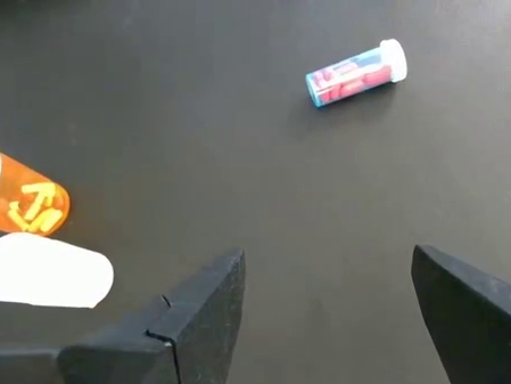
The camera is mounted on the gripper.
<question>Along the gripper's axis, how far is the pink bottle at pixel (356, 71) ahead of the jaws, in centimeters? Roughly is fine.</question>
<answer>The pink bottle at pixel (356, 71) is 16 centimeters ahead.</answer>
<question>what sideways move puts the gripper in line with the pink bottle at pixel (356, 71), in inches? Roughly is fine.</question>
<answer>1 inch right, approximately.</answer>
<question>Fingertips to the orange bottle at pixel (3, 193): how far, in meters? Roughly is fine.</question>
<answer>About 0.19 meters from the orange bottle at pixel (3, 193).</answer>
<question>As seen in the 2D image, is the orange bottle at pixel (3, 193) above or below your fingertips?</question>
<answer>In the 2D image, the orange bottle at pixel (3, 193) is above the fingertips.</answer>
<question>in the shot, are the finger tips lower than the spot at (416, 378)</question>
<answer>No.</answer>
